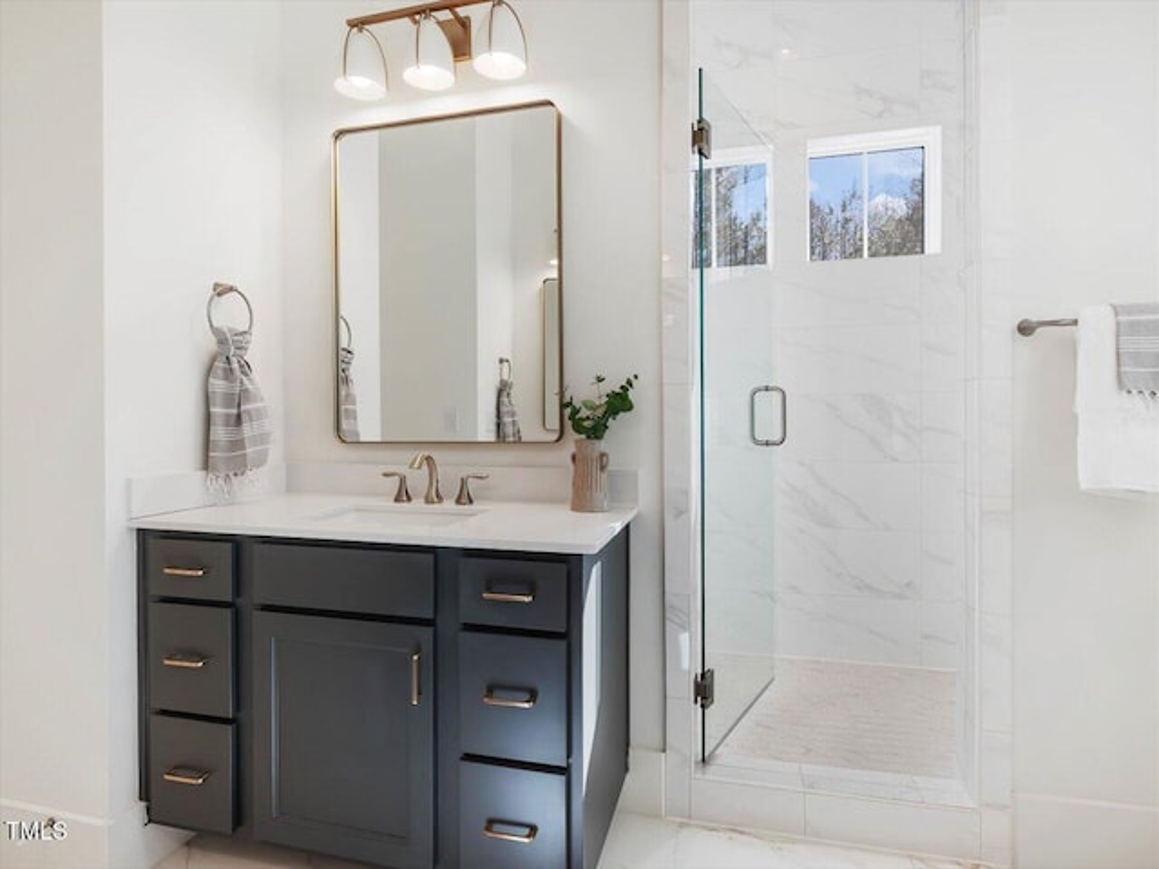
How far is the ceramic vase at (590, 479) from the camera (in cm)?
183.9
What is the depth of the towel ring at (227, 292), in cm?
201.8
